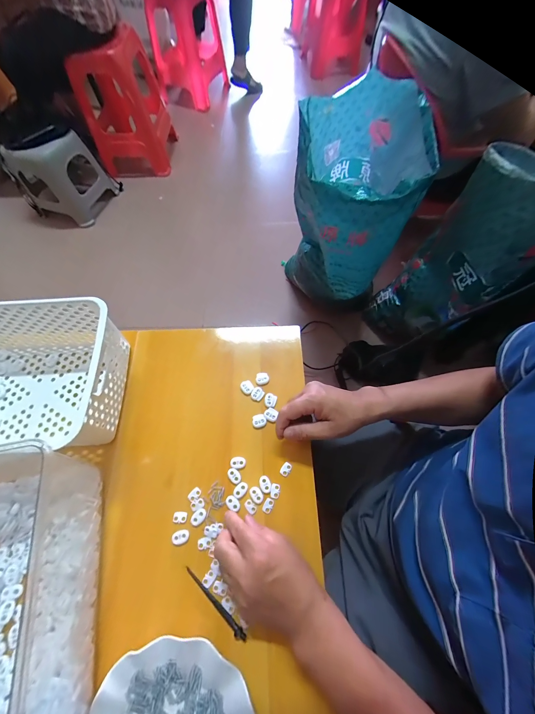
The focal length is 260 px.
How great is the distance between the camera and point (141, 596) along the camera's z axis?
34.0 centimetres

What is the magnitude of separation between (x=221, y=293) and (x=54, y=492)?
4.583 ft

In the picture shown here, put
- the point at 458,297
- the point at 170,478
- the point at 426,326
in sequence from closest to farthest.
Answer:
the point at 170,478, the point at 458,297, the point at 426,326

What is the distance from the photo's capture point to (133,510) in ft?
1.241

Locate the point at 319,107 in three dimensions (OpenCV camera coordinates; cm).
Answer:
(11.9, -57.2, 59.6)

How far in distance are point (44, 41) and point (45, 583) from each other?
177.8 centimetres

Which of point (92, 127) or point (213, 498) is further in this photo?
point (92, 127)

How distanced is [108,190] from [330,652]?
1.836m

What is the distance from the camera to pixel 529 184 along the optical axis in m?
0.480

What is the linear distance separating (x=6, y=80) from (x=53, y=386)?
5.115 ft

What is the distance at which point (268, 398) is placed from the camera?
0.424m

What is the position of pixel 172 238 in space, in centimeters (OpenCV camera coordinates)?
(-54.0, -67.5, 147.6)

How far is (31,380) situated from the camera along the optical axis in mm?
440

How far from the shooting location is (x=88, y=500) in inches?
13.41

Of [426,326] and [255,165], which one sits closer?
[426,326]

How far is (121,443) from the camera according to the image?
0.405 metres

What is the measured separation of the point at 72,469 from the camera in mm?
349

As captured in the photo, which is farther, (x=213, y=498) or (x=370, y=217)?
(x=370, y=217)

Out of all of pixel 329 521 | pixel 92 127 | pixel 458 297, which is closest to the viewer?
pixel 329 521

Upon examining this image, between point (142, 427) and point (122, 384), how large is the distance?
7.6 centimetres

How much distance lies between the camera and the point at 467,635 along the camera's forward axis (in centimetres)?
25.0

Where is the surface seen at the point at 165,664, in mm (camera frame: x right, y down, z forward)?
(-115, 347, 294)

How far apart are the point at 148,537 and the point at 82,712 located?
151mm
